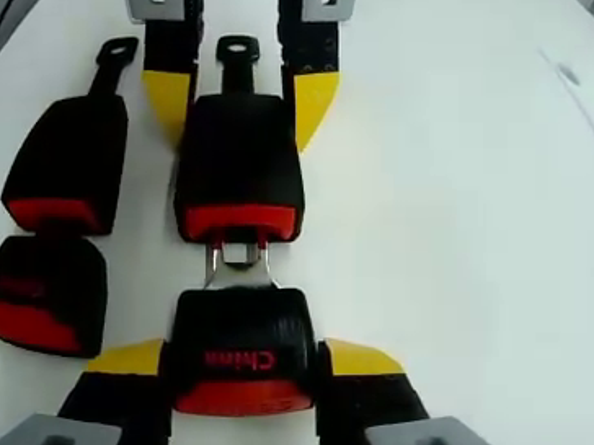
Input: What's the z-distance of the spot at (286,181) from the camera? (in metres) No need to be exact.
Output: 0.13
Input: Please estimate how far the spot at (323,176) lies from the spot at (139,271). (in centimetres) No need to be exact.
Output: 10
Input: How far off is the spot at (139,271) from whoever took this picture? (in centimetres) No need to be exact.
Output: 14
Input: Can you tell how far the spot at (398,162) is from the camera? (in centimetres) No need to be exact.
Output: 19
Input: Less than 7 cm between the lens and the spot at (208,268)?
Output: no
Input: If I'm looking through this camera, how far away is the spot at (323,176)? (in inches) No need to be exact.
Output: 7
